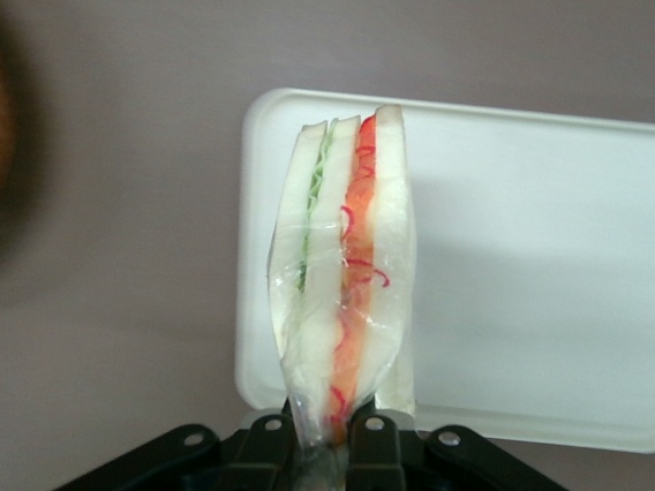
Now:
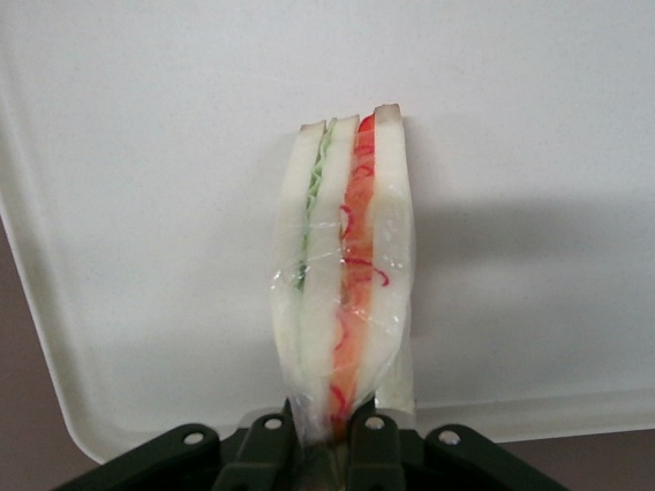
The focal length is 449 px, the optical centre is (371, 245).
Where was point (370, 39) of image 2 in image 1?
[496, 178]
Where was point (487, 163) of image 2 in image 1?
[548, 263]
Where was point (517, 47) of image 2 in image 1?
[581, 201]
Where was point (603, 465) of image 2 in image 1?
[580, 470]
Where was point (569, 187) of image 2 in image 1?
[594, 288]
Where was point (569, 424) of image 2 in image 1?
[563, 438]
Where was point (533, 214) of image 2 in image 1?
[569, 300]
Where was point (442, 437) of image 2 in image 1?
on the gripper
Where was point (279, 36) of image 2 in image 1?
[443, 165]
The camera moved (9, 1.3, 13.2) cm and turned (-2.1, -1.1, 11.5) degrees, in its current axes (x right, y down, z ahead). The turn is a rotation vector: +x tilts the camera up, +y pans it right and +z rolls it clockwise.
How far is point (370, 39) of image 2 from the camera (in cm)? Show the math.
Match in image 1: (496, 178)
Lens distortion: small
With the camera's turn undone = (496, 178) rotated by (2.1, 1.1, -11.5) degrees = (488, 136)
Shift in x = 488 - 370 = 118 px
Pixels from centre = 488 - 371 = 117 px
Depth = (focal length * move right - pixels from centre * move ahead) / shift = (449 * 9 - 117 * 13.2) / 118 = (4041 - 1544.4) / 118 = 2496.6 / 118 = 21.2 cm
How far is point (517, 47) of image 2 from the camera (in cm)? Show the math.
Match in image 1: (581, 201)
Lens distortion: small
With the camera's turn undone = (581, 201) rotated by (2.1, 1.1, -11.5) degrees = (578, 141)
Shift in y = 141 - 47 = 94 px
Pixels from centre = 141 - 245 = -104 px
Depth = (focal length * move down - pixels from centre * move ahead) / shift = (449 * 1.3 - (-104) * 13.2) / 94 = (583.7 - (-1372.8)) / 94 = 1956.5 / 94 = 20.8 cm
